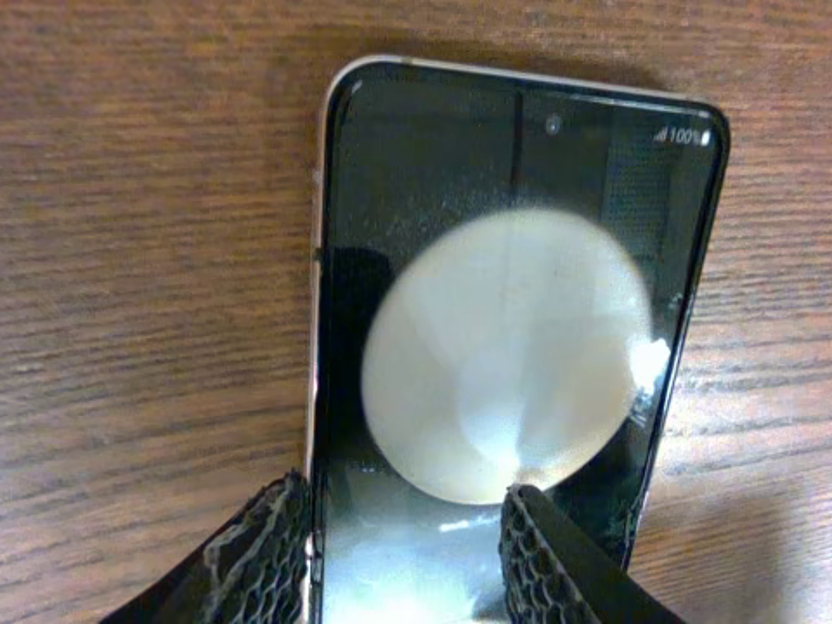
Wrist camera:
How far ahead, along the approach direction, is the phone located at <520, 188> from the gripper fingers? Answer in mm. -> 20 millimeters
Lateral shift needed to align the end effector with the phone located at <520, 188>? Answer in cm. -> right by 1.8 centimeters
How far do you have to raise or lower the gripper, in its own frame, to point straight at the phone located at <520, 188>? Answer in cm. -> up by 5.0 centimeters
